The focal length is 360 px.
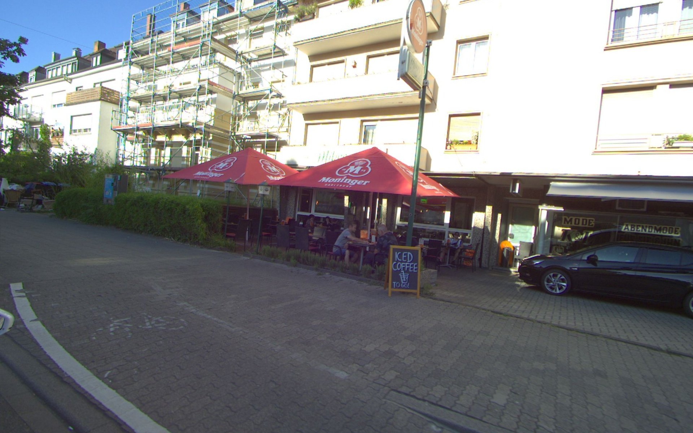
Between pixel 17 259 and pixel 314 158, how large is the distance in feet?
29.9

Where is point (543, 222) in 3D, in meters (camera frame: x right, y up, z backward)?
(6.11, 0.13, -11.15)

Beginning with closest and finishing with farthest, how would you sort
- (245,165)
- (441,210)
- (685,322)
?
1. (685,322)
2. (245,165)
3. (441,210)

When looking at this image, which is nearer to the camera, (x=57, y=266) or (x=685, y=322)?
(x=57, y=266)

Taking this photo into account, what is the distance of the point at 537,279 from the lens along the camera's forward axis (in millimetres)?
8955

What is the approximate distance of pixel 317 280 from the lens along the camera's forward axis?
22.9 feet

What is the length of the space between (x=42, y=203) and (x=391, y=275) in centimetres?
1841

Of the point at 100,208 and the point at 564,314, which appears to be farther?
the point at 100,208

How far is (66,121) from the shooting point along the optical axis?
92.6 ft

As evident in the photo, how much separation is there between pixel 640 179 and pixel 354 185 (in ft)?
22.6

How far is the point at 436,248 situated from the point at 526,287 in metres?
2.63

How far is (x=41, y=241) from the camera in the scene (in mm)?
8676

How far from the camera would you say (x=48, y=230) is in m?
10.9

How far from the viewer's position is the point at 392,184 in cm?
784

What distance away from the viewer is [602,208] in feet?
33.9

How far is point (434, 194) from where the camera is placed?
8.34 metres

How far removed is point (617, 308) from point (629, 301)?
1464mm

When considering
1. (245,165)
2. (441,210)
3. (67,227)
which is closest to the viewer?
(245,165)

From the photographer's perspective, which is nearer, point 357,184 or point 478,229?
point 357,184

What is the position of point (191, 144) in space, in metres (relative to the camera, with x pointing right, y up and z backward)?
(-8.67, 4.37, -19.77)

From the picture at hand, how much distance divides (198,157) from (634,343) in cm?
1995

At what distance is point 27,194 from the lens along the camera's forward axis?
1754 cm

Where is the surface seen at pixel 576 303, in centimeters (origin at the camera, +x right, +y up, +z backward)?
(504, -164, -786)
